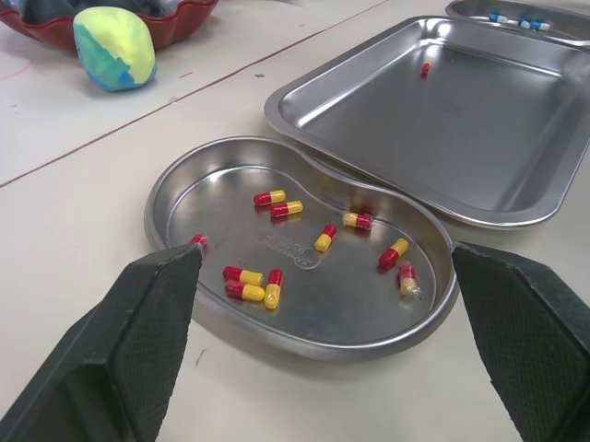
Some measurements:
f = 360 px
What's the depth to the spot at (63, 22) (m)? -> 0.335 m
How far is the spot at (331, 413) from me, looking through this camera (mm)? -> 145 mm
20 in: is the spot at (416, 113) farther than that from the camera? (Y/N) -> N
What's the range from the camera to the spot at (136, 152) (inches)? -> 10.6 in
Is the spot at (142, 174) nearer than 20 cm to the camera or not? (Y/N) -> N
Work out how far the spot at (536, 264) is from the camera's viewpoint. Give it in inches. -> 3.0 in
